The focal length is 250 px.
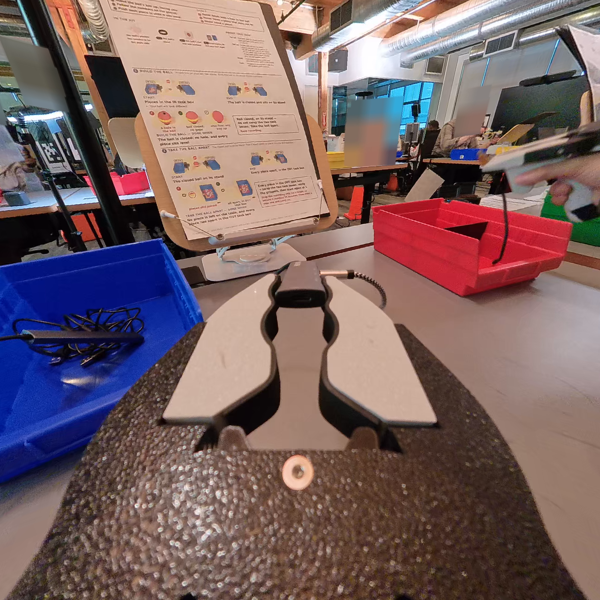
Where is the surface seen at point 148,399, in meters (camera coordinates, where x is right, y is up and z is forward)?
(-0.040, -0.026, 0.067)

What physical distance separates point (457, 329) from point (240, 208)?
0.40 meters

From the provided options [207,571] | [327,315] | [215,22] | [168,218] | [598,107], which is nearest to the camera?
[207,571]

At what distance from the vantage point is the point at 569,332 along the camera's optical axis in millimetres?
346

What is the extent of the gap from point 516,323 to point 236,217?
0.47 meters

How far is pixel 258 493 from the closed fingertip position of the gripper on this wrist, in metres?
0.11

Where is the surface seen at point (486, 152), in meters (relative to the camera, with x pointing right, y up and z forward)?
(2.051, 1.628, 2.770)

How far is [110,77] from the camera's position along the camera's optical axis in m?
1.14

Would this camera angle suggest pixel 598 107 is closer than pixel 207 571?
No

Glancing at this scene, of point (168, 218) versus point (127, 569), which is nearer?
point (127, 569)

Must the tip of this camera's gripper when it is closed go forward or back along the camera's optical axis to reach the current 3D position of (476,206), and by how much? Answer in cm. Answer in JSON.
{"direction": "forward", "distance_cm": 42.5}

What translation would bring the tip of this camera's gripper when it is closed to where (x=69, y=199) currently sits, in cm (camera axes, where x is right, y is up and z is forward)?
(-128.3, 54.9, 125.9)

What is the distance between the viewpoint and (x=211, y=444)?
6.3 centimetres

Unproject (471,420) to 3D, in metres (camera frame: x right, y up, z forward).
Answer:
(0.042, -0.030, 0.062)

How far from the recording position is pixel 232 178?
0.44 meters

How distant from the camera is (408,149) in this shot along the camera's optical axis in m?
4.70

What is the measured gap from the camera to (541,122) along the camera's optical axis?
484.6 cm

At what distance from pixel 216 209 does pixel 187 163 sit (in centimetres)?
8.3

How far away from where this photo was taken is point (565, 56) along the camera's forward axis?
4985 mm

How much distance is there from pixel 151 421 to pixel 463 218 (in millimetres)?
722

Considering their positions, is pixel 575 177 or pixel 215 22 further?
pixel 215 22

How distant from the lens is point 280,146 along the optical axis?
0.48 meters

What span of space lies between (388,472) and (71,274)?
19.91 inches

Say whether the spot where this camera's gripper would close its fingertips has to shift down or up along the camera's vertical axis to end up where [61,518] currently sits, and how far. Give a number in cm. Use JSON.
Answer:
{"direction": "down", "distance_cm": 5.1}

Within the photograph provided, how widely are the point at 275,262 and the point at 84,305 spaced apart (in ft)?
1.16

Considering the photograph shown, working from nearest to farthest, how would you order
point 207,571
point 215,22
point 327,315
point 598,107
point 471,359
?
point 207,571
point 327,315
point 471,359
point 215,22
point 598,107

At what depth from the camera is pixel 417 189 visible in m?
3.25
